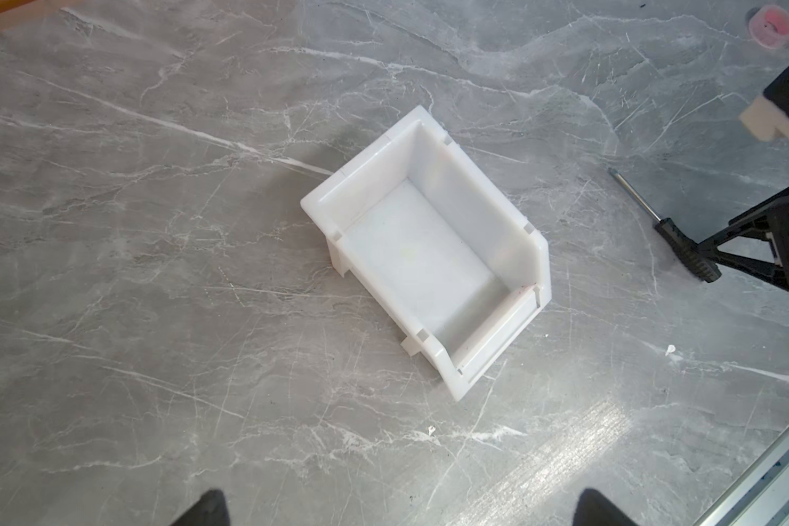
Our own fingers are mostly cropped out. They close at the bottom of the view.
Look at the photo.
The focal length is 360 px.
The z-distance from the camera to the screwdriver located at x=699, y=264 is 35.2 centimeters.
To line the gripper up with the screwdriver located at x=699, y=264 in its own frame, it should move 28.5 centimeters right and 3.6 centimeters down.
